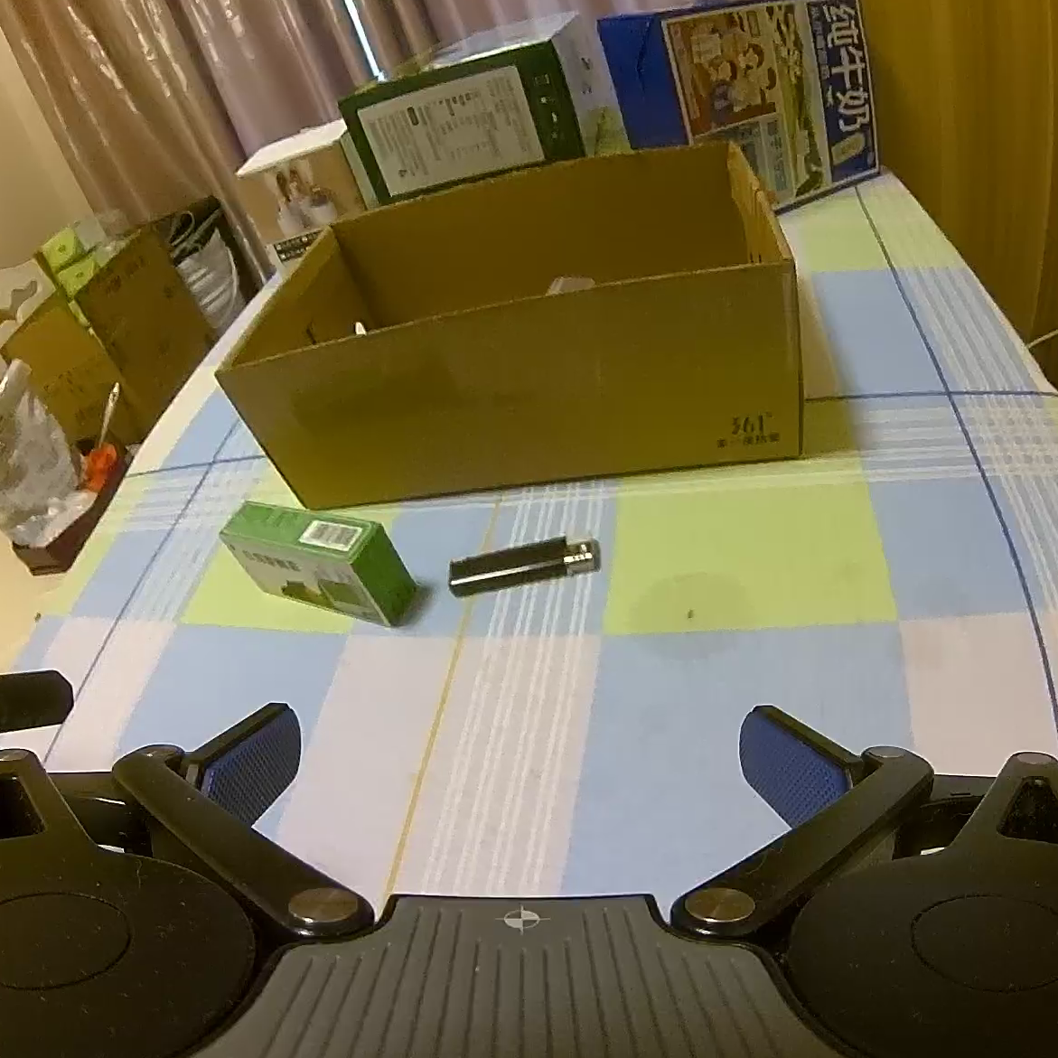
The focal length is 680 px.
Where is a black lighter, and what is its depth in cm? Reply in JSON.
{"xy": [522, 567], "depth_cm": 36.7}
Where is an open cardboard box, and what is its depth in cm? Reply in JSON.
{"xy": [548, 394], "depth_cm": 36.0}
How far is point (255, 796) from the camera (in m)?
0.101
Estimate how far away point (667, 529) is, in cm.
36.7
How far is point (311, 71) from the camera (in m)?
1.277
